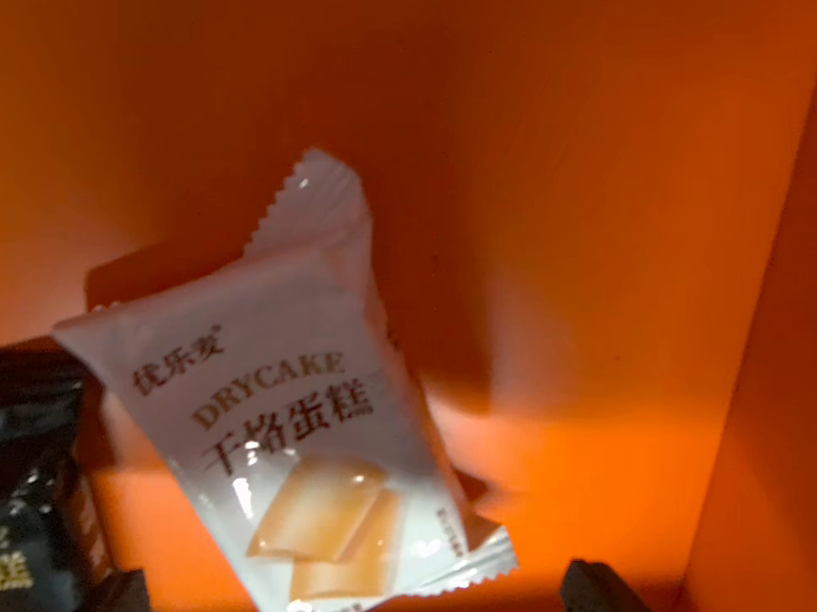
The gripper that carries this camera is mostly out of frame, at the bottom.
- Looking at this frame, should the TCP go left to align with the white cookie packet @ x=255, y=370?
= yes
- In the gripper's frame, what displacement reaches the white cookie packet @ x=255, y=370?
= left by 17 millimetres; up by 32 millimetres; forward by 16 millimetres
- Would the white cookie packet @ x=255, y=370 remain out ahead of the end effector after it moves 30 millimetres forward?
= no
